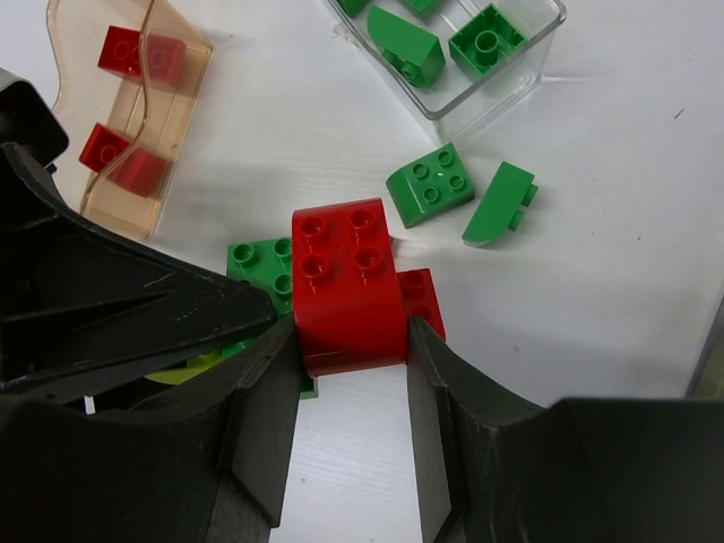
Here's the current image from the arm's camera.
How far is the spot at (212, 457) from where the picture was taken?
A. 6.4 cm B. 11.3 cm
A.

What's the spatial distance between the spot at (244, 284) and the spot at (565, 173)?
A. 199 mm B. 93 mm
A.

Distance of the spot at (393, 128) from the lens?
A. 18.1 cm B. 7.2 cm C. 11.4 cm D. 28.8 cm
D.

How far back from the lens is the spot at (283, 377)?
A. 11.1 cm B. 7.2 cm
A.

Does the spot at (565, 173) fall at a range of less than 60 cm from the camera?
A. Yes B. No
A.

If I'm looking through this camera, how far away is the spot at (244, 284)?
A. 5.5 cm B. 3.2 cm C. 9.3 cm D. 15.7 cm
D.

